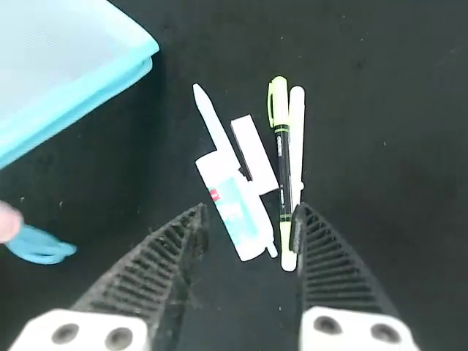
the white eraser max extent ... 6.5 cm.
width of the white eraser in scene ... 1.8 cm.
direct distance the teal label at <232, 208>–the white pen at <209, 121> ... 7.3 cm.
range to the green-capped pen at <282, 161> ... 26.5 cm.
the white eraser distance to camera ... 26.7 cm.
